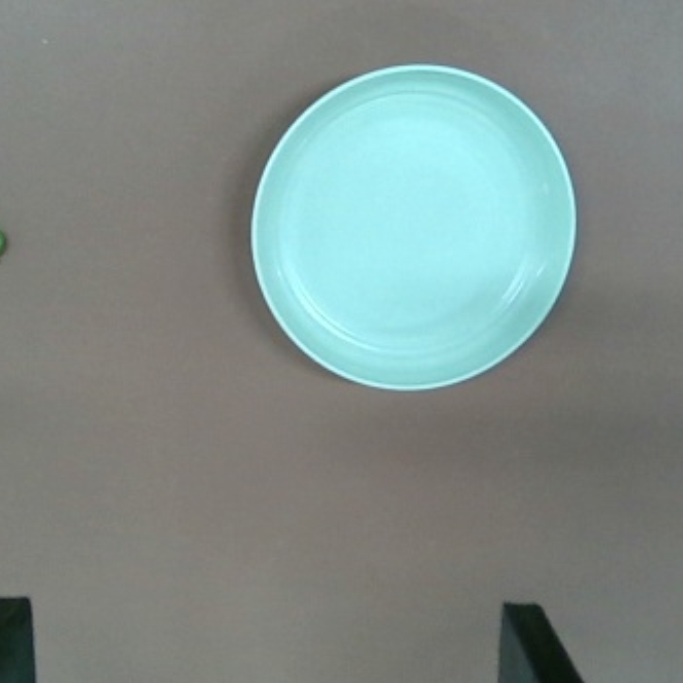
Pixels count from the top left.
### In the wrist camera image, does the gripper need to move up or down to point straight at the blue plate at (x=414, y=214)?
Up.

### What's the left-right separation from the fingertips to the blue plate at (x=414, y=214)?
Right 69 mm.

### How deep is the blue plate at (x=414, y=214) relative to the fingertips, in the gripper's pointing direction?
348 mm.

